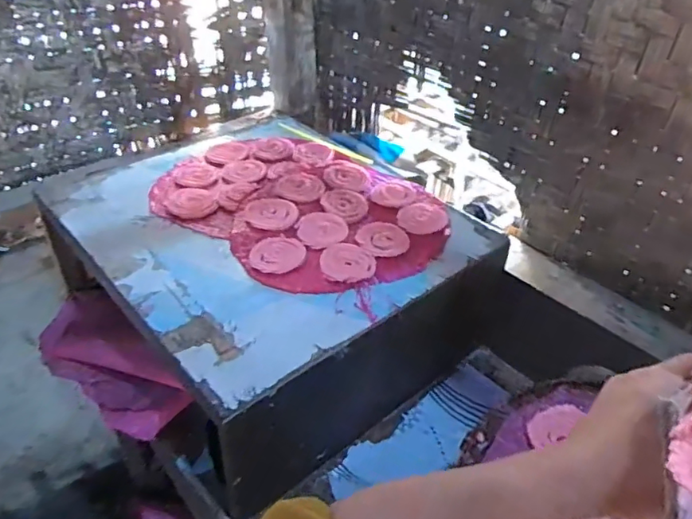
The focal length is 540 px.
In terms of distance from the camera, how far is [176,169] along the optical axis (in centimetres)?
101.9

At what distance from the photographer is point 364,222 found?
35.11 inches

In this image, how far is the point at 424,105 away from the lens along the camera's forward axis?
153.1 cm

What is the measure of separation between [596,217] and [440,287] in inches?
14.90

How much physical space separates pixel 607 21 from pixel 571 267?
444mm

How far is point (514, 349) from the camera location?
101.4 centimetres

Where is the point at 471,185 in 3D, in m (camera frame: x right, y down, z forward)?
(0.289, -0.169, 1.247)

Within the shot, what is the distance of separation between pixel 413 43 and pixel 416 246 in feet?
1.76

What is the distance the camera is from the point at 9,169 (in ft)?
3.88

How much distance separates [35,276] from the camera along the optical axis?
1157 mm

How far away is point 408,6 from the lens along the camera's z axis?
1119 mm

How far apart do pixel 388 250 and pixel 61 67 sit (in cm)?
85.2

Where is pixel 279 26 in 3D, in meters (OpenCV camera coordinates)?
(-0.161, -0.559, 1.309)

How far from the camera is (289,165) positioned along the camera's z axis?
1.02 metres

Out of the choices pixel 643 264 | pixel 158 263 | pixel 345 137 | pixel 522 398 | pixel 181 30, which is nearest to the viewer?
pixel 522 398

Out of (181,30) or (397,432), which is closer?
(397,432)

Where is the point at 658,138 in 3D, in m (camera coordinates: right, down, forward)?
(0.472, -0.181, 0.818)

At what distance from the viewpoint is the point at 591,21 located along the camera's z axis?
0.83 m

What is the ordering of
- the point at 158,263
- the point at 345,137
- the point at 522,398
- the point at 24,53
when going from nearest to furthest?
the point at 522,398 → the point at 158,263 → the point at 24,53 → the point at 345,137

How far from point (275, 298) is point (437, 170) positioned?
693mm

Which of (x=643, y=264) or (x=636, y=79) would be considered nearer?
(x=636, y=79)

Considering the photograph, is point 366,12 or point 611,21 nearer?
point 611,21

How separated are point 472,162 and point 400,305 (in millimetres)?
665
